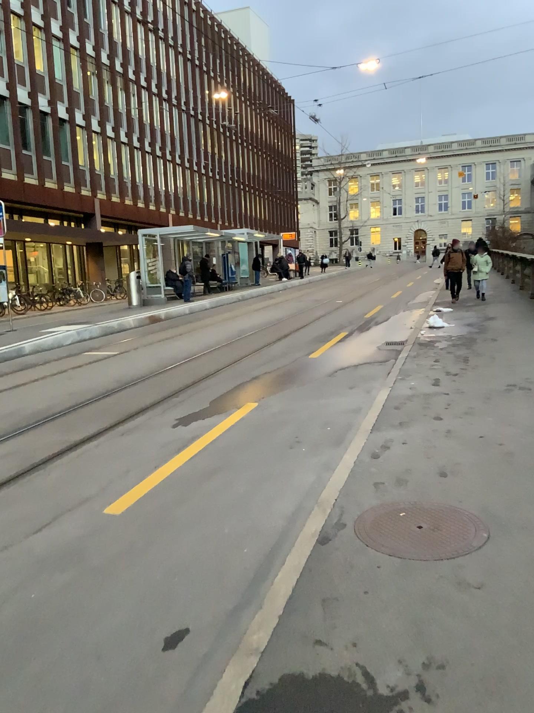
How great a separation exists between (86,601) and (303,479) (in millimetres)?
1884

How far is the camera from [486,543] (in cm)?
313

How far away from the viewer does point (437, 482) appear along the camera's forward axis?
4.00m

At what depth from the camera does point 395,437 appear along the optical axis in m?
4.97

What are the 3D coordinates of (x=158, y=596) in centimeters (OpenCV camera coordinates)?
(-55, 127, 304)

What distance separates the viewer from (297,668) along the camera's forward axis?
2.31 meters

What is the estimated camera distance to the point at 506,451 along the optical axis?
173 inches

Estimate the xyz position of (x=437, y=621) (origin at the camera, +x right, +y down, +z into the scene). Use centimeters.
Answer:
(73, 116, 252)

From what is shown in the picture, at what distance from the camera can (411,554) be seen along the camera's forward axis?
3.09 m

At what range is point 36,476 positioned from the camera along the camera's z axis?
4.83 m

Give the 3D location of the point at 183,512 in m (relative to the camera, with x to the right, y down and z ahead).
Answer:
(-0.56, 1.12, 4.05)

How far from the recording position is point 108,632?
277 centimetres

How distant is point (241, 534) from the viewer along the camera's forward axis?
3654 mm

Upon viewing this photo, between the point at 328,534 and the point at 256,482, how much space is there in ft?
3.87

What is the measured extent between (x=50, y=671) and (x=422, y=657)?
5.08 ft

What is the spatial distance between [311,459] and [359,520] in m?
1.32
